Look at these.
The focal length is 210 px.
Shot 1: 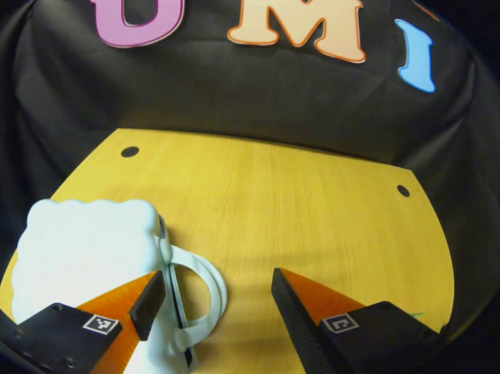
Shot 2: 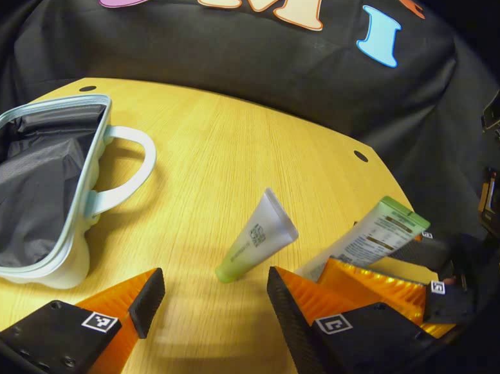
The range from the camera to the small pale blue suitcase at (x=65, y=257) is 9.2 cm.
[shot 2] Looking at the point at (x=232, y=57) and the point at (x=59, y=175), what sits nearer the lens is the point at (x=59, y=175).
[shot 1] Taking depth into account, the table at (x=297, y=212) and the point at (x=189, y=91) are 41.8 cm apart.
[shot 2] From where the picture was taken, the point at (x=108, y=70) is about 45.2 cm away.
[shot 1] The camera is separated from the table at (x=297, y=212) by 40.7 cm.
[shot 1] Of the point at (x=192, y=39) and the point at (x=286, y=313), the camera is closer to the point at (x=286, y=313).
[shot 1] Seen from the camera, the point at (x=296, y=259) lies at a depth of 32.7 cm.
